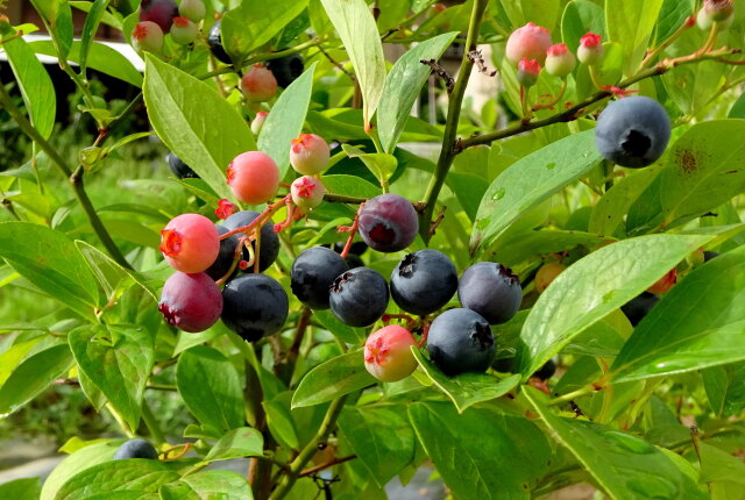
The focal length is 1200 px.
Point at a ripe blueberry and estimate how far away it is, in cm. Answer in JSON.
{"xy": [632, 131], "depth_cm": 25.5}
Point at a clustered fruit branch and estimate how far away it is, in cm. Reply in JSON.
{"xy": [590, 100], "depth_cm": 28.5}
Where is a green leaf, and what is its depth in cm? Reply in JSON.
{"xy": [596, 291], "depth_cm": 23.7}
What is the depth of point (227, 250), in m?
0.267
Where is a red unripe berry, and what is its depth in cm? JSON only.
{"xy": [191, 301], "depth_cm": 25.5}
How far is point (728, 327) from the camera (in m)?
0.235
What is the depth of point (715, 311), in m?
0.239
